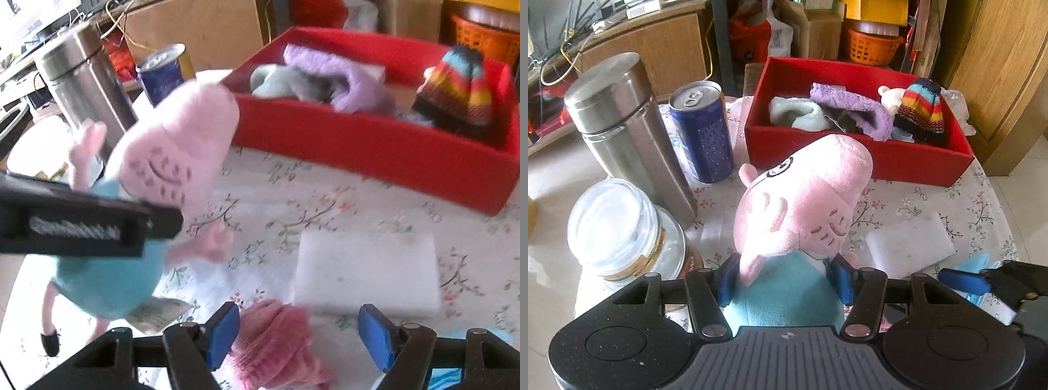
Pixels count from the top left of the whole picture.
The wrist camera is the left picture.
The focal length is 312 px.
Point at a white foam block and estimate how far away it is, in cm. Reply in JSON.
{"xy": [367, 269], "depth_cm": 20.1}
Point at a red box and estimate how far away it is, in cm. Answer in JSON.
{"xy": [358, 145], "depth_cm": 23.8}
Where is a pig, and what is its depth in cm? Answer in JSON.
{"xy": [171, 147], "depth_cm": 14.8}
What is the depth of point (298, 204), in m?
0.26
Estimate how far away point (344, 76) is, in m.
0.21
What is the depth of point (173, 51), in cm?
24.3
